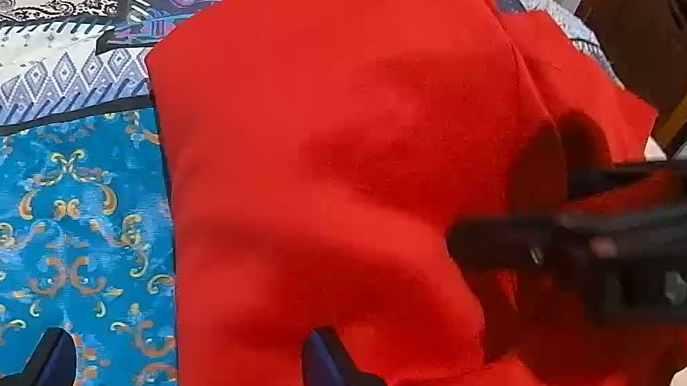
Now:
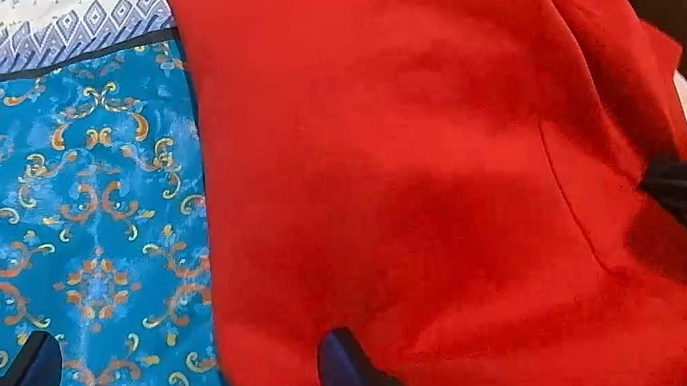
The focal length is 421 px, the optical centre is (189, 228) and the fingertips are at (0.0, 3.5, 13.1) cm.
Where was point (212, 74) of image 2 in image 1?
[186, 149]
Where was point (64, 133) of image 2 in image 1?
[32, 202]
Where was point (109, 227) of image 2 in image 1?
[77, 302]
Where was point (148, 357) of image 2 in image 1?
out of view
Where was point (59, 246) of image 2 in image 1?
[29, 322]
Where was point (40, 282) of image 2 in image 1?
[13, 358]
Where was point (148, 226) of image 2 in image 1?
[116, 304]
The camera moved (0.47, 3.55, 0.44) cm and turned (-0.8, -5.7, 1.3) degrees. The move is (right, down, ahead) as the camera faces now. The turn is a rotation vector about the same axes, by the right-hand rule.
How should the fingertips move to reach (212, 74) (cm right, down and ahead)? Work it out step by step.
Match in image 1: (186, 149)
Lens distortion: too large to triangulate
Estimated depth ~ 16.4 cm
Right of the camera ~ 0.9 cm
Down from the camera ~ -6.3 cm
Offset = (right, down, depth) - fingertips = (0.9, -6.3, 16.4) - (0.0, 3.5, 13.1) = (0.9, -9.8, 3.3) cm
Between the fingers? no
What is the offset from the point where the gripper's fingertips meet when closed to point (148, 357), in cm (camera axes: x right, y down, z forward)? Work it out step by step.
Match in image 1: out of view, so can't triangulate
Estimated depth ~ 17.7 cm
Right of the camera ~ -1.8 cm
Down from the camera ~ 5.6 cm
Offset = (right, down, depth) - fingertips = (-1.8, 5.6, 17.7) - (0.0, 3.5, 13.1) = (-1.8, 2.1, 4.6) cm
Between the fingers? no
